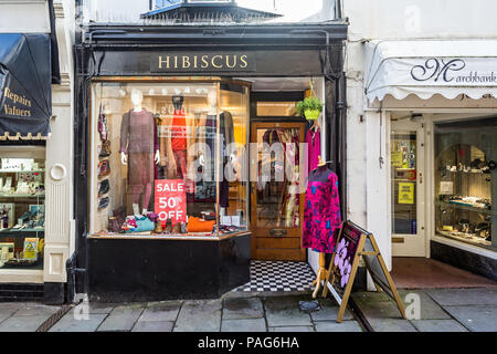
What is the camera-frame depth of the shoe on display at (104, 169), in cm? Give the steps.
Opposite edges: (104, 159), (104, 176)
Actual size parallel to the image plane ≈ 27.8 cm
Size in pixels = 176 - 159 = 17 px
Focal length ≈ 340 px
Depth = focal length × actual size / size in pixels = 340 × 27.8 / 17 = 556.0 cm
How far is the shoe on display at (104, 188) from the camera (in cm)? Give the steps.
Opposite edges: (105, 179), (103, 194)
Actual size parallel to the image plane ≈ 26.0 cm
Size in pixels = √((105 - 103)² + (194 - 179)²) = 15 px
Depth = focal length × actual size / size in pixels = 340 × 26.0 / 15 = 589.3 cm
